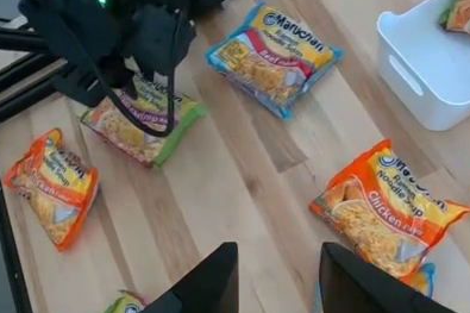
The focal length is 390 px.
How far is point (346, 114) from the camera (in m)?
0.48
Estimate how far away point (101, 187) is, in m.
0.52
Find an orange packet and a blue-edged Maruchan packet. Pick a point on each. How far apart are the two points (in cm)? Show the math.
Orange packet: pixel (50, 177), depth ≈ 49.0 cm
Blue-edged Maruchan packet: pixel (271, 56), depth ≈ 49.1 cm
Difference across the image ≈ 32.4 cm
Depth difference = 49.1 - 49.0 = 0.1 cm
Total distance = √(difference across the image² + depth difference²) = √(32.4² + 0.1²) = 32.4 cm
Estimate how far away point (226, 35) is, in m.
0.55
